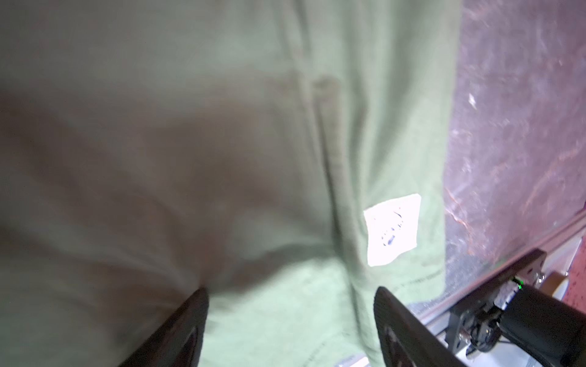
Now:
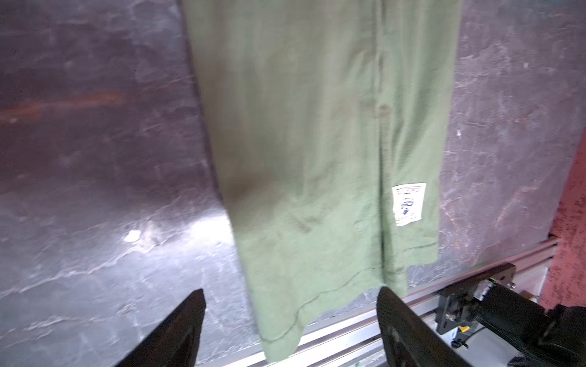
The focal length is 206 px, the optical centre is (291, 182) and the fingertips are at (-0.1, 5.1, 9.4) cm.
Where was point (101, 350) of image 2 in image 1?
out of view
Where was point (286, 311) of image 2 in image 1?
out of view
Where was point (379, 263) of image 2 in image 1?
[354, 327]
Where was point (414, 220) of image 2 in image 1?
[406, 249]
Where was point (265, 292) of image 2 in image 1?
out of view
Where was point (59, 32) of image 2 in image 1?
out of view
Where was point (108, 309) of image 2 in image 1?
out of view
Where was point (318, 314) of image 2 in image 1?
out of view
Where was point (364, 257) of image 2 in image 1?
[330, 322]
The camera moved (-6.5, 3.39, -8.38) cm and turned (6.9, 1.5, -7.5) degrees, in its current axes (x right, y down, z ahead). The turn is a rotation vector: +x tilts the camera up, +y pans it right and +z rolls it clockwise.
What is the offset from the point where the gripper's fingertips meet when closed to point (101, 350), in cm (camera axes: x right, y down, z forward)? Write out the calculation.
Match in image 1: out of view, so can't triangulate
Depth by eye ≈ 13.5 cm
Right of the camera ≈ -12.5 cm
Down from the camera ≈ 10.3 cm
Offset = (right, down, depth) − fingertips = (-12.5, 10.3, 13.5) − (-0.1, 5.1, 9.4) = (-12.4, 5.2, 4.1) cm
Would the fingertips close on that exact spot? no
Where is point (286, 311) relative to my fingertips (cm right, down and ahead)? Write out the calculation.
Match in image 1: out of view, so can't triangulate
Depth by eye ≈ 17.0 cm
Right of the camera ≈ -0.4 cm
Down from the camera ≈ 10.0 cm
Offset = (right, down, depth) − fingertips = (-0.4, 10.0, 17.0) − (-0.1, 5.1, 9.4) = (-0.3, 4.9, 7.6) cm
Would the fingertips close on that exact spot? no
